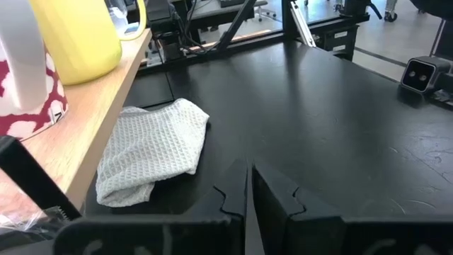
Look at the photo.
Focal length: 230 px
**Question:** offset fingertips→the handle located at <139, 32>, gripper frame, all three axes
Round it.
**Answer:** Left by 11 cm, up by 7 cm, forward by 16 cm

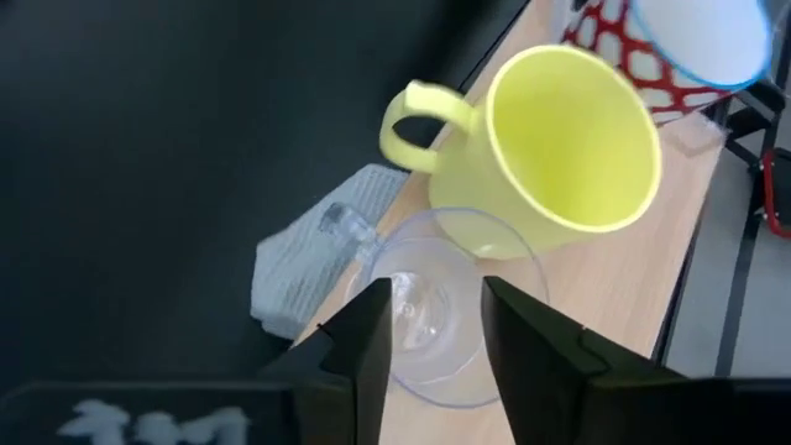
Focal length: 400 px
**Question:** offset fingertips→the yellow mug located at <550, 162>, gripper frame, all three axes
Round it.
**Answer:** Right by 7 cm, up by 1 cm, forward by 12 cm

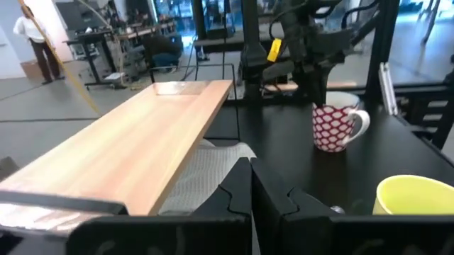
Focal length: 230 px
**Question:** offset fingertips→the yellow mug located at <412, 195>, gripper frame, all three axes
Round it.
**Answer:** Right by 20 cm, down by 11 cm, forward by 13 cm

